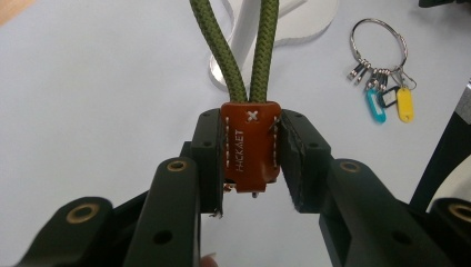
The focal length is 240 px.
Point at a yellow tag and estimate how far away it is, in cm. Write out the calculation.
Location: (402, 95)
Edges: (402, 88), (407, 122)
Size in pixels = √((407 - 402)² + (122 - 88)²) = 34 px
Physical size ≈ 4.7 cm
Distance from the camera = focal length · physical size / size in pixels = 240 · 4.7 / 34 = 33.2 cm
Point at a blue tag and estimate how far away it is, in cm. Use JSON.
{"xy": [378, 114], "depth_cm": 31.7}
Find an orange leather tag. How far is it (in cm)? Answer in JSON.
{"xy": [249, 118], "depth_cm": 10.0}
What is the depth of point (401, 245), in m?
0.05
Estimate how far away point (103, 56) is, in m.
0.27
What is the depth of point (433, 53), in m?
0.36
